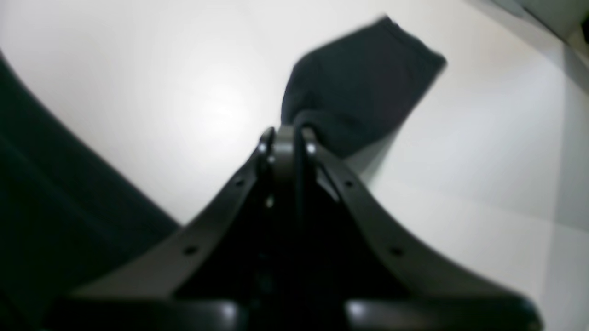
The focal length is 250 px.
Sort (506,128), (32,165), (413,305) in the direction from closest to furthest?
(413,305), (32,165), (506,128)

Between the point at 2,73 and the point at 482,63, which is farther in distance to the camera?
the point at 482,63

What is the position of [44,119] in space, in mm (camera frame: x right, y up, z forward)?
(-187, 35, 186)

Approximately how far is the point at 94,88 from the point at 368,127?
0.785 ft

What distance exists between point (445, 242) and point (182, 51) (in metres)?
0.299

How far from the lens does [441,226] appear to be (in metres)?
0.230

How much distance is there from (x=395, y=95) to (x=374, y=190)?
10.9 cm

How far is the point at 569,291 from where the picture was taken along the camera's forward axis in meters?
0.233

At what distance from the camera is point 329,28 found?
0.292 metres

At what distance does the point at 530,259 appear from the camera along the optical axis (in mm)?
237

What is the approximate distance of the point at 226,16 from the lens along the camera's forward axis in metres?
0.266

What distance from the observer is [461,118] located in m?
0.287

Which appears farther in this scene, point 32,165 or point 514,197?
point 514,197

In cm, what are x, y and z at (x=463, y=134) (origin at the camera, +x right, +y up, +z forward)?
(18.7, 3.5, 27.8)

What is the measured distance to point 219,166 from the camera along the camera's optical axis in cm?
20.5

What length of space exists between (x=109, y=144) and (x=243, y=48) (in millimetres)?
151

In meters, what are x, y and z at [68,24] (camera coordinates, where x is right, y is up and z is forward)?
(-0.203, 0.127, 0.223)

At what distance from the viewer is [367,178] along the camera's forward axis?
0.231 m

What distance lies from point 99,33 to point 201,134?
13.7 centimetres

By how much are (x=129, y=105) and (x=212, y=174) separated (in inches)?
3.59

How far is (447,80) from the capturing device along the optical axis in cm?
30.3

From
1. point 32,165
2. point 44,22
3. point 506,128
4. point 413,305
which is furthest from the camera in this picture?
point 506,128

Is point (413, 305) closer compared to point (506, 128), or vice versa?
point (413, 305)
